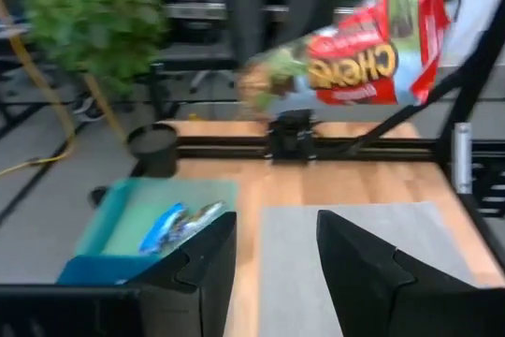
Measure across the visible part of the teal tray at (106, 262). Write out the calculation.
Actual size ≈ 28.1 cm
Opposite edges: (62, 271), (200, 179)
Apparent size = √((200 - 62)² + (271 - 179)²) = 166 px
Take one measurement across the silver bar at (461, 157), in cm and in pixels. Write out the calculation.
Actual size ≈ 15.3 cm
Opposite edges: (461, 123), (461, 193)
Apparent size = 193 - 123 = 70 px
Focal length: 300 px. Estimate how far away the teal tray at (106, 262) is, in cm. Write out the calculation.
Distance from the camera = focal length · actual size / apparent size = 300 · 28.1 / 166 = 50.8 cm
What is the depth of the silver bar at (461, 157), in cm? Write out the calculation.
Distance from the camera = focal length · actual size / apparent size = 300 · 15.3 / 70 = 65.6 cm
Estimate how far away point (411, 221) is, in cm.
59.6
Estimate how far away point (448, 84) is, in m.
0.606
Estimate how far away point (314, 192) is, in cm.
67.0
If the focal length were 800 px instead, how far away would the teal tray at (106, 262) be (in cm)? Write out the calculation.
Distance from the camera = focal length · actual size / apparent size = 800 · 28.1 / 166 = 135.4 cm
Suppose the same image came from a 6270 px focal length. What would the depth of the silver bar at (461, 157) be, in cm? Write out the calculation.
Distance from the camera = focal length · actual size / apparent size = 6270 · 15.3 / 70 = 1370.4 cm
